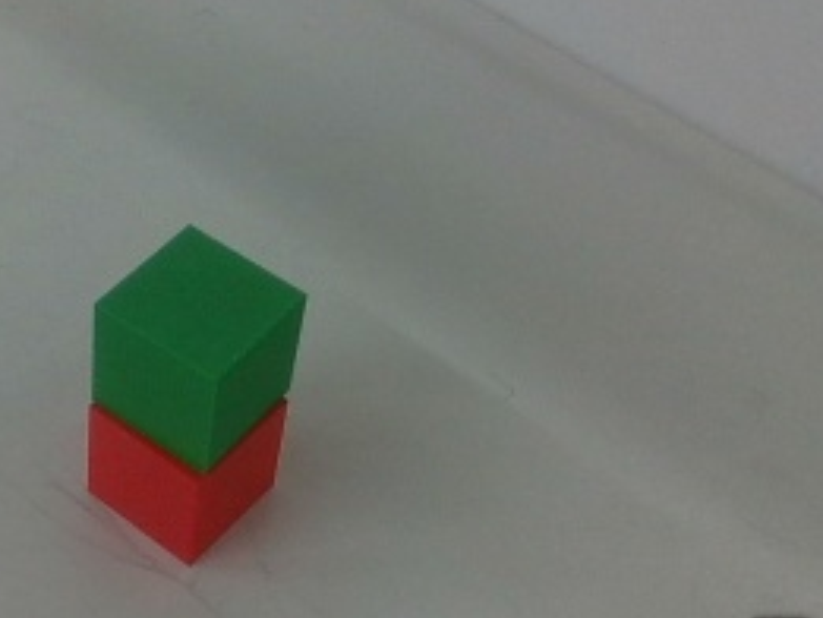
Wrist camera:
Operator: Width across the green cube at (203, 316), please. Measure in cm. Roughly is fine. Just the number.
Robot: 7
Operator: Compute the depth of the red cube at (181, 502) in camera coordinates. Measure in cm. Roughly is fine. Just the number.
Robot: 49
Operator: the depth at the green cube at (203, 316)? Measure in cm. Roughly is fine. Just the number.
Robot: 45
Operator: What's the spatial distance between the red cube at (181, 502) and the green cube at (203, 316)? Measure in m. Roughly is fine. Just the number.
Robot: 0.07
